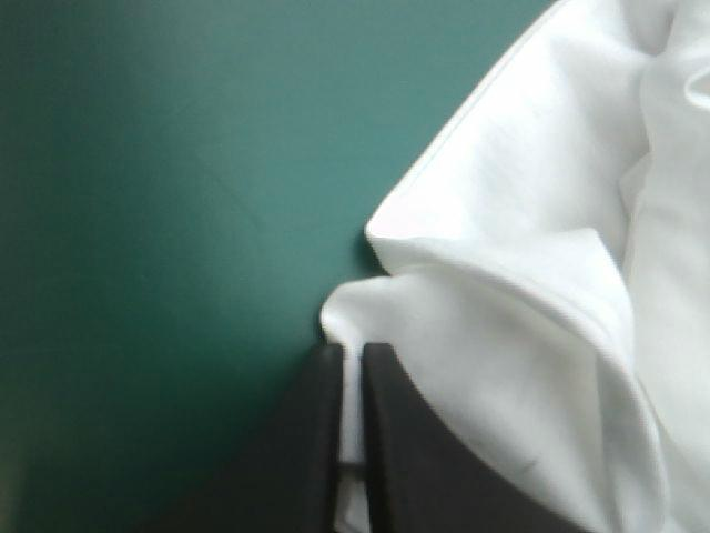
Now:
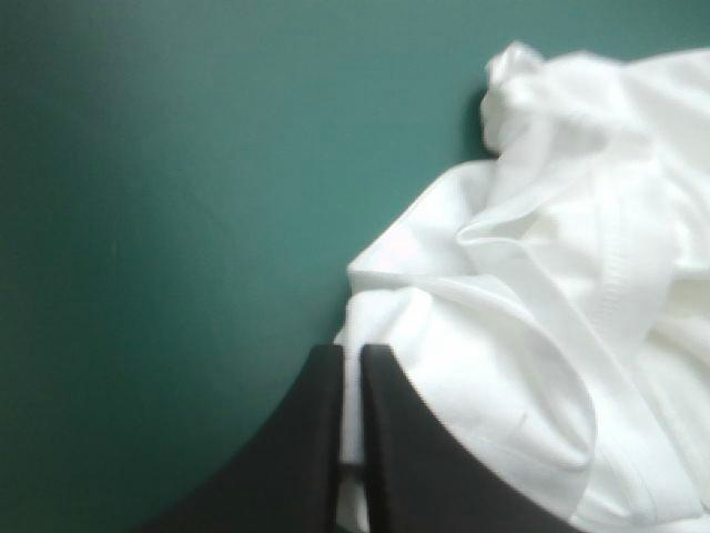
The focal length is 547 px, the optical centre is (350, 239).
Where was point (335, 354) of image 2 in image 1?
on the gripper
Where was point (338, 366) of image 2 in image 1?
on the gripper
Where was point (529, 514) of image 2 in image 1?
on the gripper
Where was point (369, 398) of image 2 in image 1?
on the gripper
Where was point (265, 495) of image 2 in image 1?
on the gripper
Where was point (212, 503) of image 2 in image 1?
on the gripper
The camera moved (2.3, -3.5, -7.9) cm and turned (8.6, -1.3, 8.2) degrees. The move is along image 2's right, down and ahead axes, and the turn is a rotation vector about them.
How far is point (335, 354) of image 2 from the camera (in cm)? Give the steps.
Same point in image 1: it moves with the camera, so can't triangulate
Depth ≈ 10.9 cm
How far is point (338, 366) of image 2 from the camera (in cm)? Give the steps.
Same point in image 1: it moves with the camera, so can't triangulate
Depth ≈ 10.4 cm
